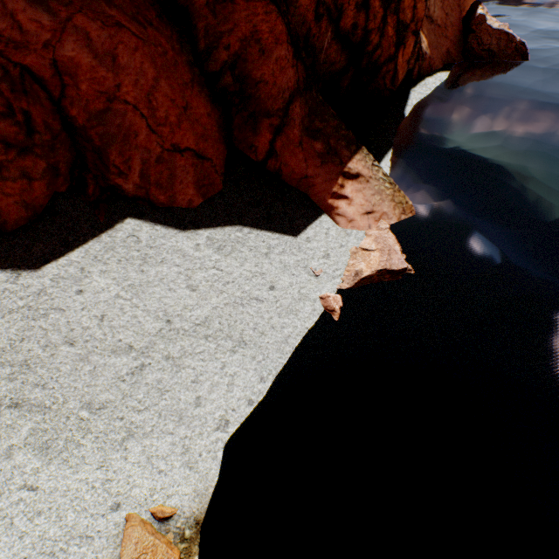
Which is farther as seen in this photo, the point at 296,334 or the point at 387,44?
the point at 387,44

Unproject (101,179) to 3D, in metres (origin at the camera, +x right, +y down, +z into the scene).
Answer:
(-5.15, -2.90, 8.09)

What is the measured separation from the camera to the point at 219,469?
20.5ft

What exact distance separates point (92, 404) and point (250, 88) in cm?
1085

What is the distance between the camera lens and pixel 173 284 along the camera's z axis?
25.5 feet

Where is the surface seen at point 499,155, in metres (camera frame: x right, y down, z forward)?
(10.76, -6.06, 13.70)

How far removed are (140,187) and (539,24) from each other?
42178mm

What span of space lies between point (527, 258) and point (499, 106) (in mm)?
12933

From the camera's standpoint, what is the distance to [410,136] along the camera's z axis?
14.9m

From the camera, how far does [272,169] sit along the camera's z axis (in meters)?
10.4

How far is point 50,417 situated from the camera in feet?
19.6

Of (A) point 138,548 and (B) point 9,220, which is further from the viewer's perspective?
(B) point 9,220

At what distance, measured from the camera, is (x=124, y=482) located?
5.70 m

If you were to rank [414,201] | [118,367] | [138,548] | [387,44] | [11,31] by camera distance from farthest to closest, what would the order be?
[387,44]
[414,201]
[11,31]
[118,367]
[138,548]

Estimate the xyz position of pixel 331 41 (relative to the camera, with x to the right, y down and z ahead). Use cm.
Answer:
(247, -1132, 1330)

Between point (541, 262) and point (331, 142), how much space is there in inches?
340

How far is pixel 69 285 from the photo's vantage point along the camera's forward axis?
7.06m

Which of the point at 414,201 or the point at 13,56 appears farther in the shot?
the point at 414,201

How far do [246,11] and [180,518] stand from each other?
14.6 metres

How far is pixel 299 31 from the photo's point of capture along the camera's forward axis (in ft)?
39.4

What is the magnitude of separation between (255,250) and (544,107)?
20.7 m

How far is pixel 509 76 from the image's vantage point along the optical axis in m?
19.9

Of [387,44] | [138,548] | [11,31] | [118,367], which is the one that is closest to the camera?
[138,548]
